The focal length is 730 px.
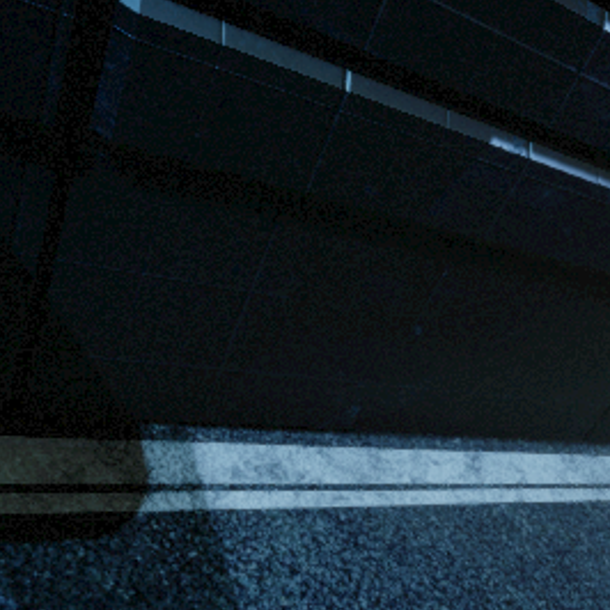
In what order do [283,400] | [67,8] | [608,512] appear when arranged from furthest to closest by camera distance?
[608,512] → [283,400] → [67,8]

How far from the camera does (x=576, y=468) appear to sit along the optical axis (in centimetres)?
784

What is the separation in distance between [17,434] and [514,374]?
437cm

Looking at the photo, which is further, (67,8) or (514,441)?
(514,441)

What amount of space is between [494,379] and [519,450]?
4.03ft

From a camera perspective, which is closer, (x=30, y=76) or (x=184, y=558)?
(x=30, y=76)

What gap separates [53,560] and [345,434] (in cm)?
288

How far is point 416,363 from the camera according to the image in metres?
6.53

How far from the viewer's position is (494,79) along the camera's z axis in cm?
480

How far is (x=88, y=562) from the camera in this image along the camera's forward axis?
15.9 feet

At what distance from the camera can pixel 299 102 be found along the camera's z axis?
15.0 ft

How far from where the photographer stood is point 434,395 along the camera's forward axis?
6886 mm

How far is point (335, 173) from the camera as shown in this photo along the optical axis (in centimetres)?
490

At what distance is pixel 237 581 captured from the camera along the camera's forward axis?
5.08 meters

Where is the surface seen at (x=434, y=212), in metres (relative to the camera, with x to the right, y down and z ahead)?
(0.95, -0.63, 5.30)

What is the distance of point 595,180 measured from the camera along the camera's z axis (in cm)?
555

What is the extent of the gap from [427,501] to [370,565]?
111cm

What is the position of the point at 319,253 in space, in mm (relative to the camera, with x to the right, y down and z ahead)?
(147, -338, 5512)

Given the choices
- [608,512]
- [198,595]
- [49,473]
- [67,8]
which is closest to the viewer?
[67,8]

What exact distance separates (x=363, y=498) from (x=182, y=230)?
8.92ft

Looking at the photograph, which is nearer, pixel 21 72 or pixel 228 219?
pixel 21 72

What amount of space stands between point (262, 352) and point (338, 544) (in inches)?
64.6

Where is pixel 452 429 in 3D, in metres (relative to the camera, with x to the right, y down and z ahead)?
(1.54, 1.30, 7.31)
